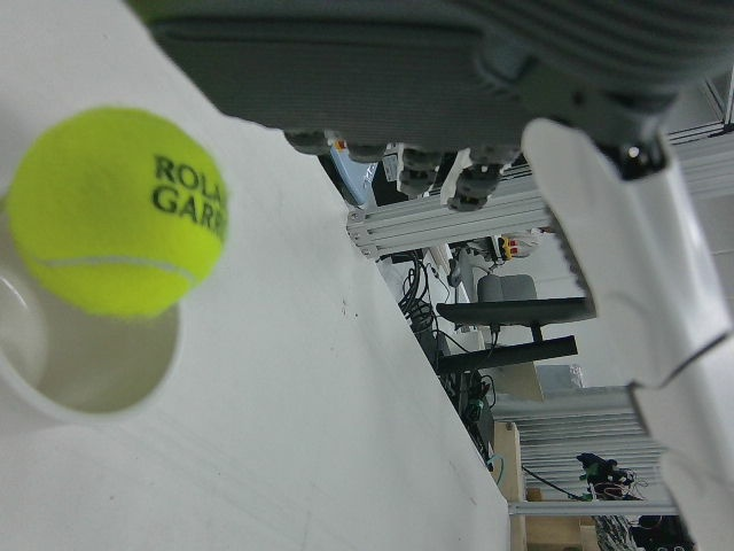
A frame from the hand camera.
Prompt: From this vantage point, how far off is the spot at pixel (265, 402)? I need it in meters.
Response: 0.461 m

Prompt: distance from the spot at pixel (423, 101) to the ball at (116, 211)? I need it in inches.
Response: 4.5 in

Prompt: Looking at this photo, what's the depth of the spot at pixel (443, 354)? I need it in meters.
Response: 1.289 m

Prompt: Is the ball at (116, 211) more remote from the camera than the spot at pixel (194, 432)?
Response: nope

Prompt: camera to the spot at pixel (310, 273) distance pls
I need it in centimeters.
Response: 57.7 cm

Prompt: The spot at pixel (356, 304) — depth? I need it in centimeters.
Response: 69.0 cm

